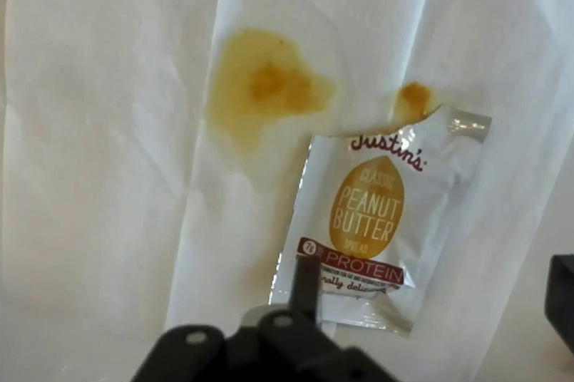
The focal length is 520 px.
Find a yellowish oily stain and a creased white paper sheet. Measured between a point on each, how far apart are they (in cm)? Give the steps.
Yellowish oily stain: pixel (269, 88), depth ≈ 22.6 cm
Creased white paper sheet: pixel (142, 223), depth ≈ 24.6 cm
Gap in the image plane ≈ 8.6 cm
Depth gap = 24.6 - 22.6 = 2.0 cm
Straight-line distance = sqrt(gap in the image plane^2 + depth gap^2) = sqrt(8.6^2 + 2.0^2) = 8.8 cm
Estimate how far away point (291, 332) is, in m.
0.115
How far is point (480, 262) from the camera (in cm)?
25.8
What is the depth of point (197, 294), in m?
0.260
